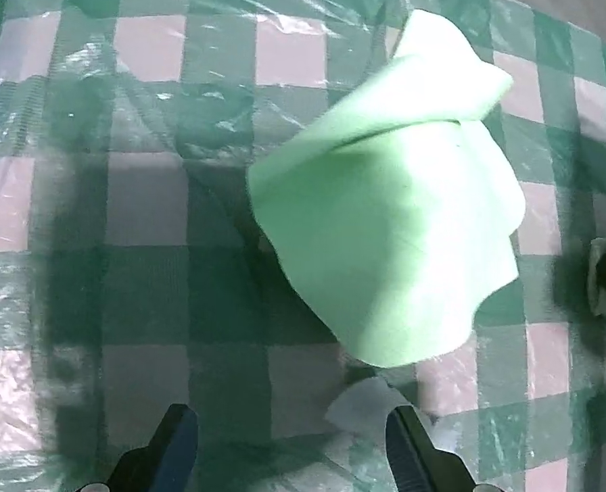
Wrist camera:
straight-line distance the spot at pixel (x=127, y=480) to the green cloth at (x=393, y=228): 10 centimetres
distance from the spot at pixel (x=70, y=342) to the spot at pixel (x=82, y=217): 4 centimetres
